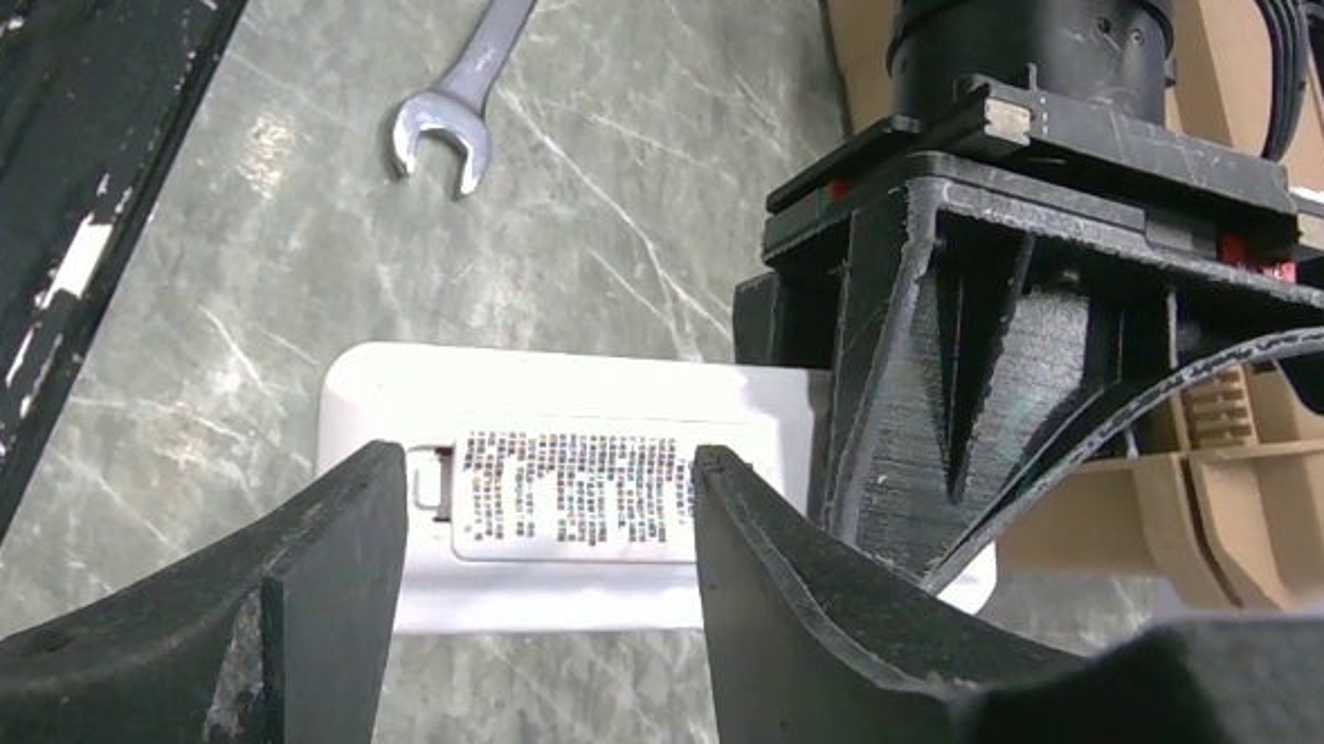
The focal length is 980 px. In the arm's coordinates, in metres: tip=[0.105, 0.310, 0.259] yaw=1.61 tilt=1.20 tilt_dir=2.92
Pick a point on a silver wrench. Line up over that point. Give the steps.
Silver wrench: at (441, 113)
Spot straight below the gripper: (493, 477)
Gap right in the image ≈ 0.089 m (as if seen from straight overhead; perspective puts the point's pixel left of the landing spot)
Gap up in the image ≈ 0.193 m
Image right, in the arm's axes = (cos(yaw), sin(yaw)) = (cos(1.61), sin(1.61)) = (-0.039, 0.999)
Image up, in the arm's axes = (-sin(yaw), cos(yaw)) = (-0.999, -0.039)
Move = gap right × image right + gap up × image up = 0.089 × (-0.039, 0.999) + 0.193 × (-0.999, -0.039) = (-0.196, 0.081) m
Goal = tip + move = (0.105, 0.310) + (-0.196, 0.081) = (-0.091, 0.391) m
Length of the move = √((-0.196)² + 0.081²) = 0.212 m
Lined up already (within 0.02 m)? 0.212 ≥ 0.02, so no
